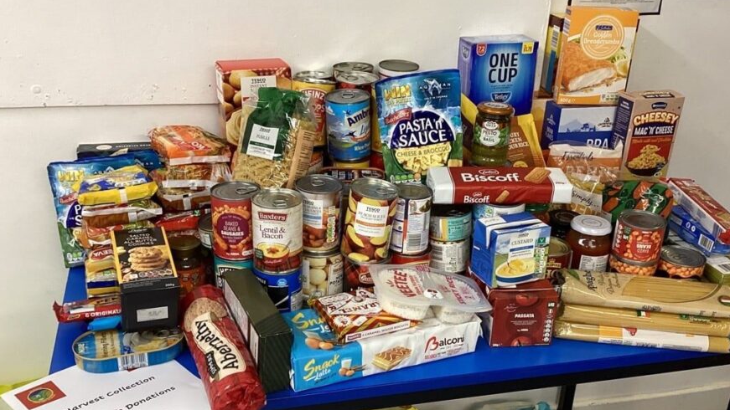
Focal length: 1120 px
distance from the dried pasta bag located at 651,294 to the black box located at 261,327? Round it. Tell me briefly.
Roughly 2 ft in a straight line.
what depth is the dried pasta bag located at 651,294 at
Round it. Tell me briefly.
That's 5 ft.
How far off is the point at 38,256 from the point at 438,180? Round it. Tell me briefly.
Estimated: 2 ft.
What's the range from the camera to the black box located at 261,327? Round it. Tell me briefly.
I'd estimate 5 ft.
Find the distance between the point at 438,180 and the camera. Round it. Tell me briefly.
Its depth is about 5 ft.
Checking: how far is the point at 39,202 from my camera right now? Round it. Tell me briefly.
Its depth is about 6 ft.
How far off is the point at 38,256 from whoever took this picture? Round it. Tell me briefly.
Close to 6 ft.
